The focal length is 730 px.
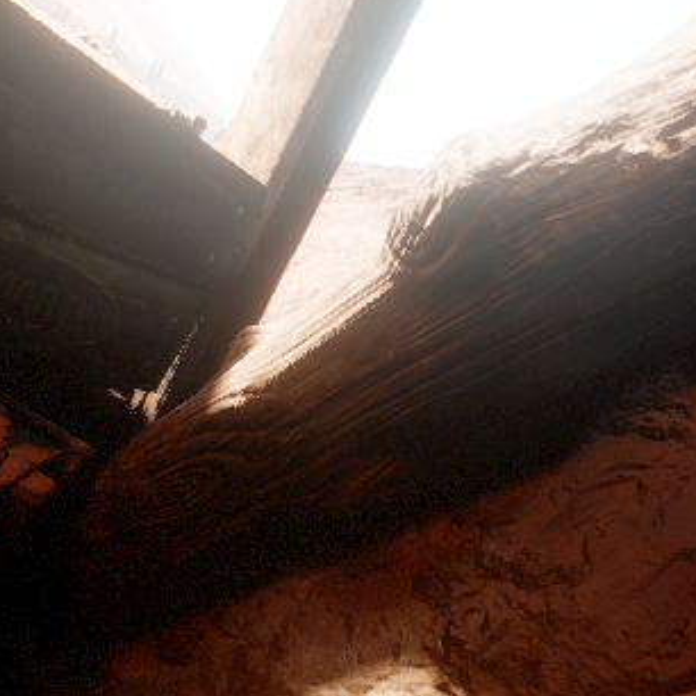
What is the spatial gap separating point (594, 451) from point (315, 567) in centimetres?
64

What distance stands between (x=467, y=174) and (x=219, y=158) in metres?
0.71

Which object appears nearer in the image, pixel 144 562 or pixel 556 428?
pixel 556 428

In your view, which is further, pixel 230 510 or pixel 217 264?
pixel 217 264

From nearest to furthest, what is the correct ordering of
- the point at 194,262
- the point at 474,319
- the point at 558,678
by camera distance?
the point at 558,678
the point at 474,319
the point at 194,262

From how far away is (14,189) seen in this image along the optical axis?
1364mm

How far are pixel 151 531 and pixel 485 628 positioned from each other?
2.44 feet

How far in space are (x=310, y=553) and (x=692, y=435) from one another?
2.70 ft

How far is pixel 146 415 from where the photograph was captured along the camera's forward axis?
82.9 inches

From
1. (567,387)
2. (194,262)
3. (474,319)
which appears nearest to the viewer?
(474,319)

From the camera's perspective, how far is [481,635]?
46.4 inches

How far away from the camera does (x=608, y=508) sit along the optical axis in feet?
4.00

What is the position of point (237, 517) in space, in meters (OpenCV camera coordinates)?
(-0.22, 0.35, 1.47)

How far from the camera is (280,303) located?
3692 mm

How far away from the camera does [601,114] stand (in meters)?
1.16

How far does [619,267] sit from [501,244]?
194 mm

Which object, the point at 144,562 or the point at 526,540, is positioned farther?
the point at 144,562

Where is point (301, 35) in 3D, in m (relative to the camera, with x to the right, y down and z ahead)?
(-0.10, -0.72, 1.96)

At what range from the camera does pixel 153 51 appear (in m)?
90.4

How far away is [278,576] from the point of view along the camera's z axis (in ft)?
5.12

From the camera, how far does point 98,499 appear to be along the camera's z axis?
62.0 inches

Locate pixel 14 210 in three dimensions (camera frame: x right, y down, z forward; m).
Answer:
(-0.56, -0.22, 1.38)

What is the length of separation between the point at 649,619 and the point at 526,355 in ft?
1.60
